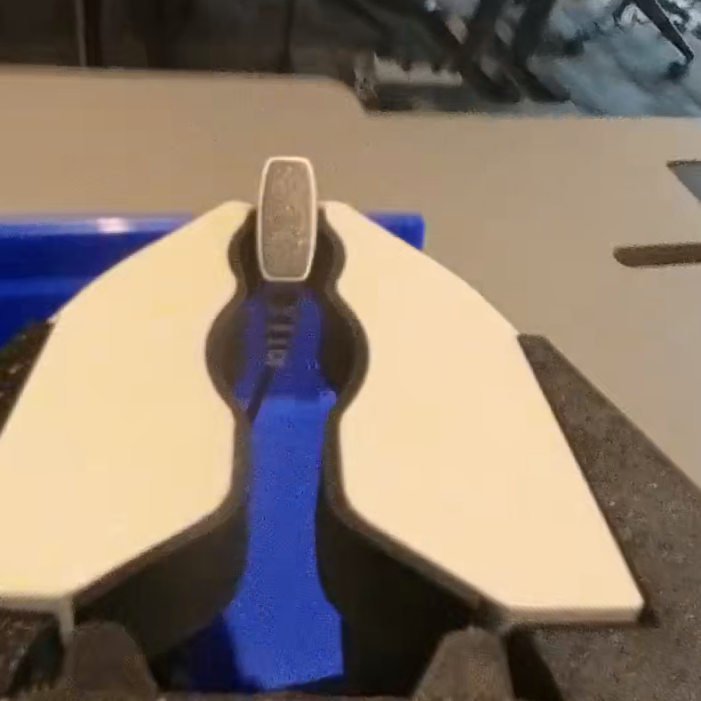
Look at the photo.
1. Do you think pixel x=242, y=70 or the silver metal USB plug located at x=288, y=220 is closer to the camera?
silver metal USB plug located at x=288, y=220
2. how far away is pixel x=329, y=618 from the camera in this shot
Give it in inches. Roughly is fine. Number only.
11
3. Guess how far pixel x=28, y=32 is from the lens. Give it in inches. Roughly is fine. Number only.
70
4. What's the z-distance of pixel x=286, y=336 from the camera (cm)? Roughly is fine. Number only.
14
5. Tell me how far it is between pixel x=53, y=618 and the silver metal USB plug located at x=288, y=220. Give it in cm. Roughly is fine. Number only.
7
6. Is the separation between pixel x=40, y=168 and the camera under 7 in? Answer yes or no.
No
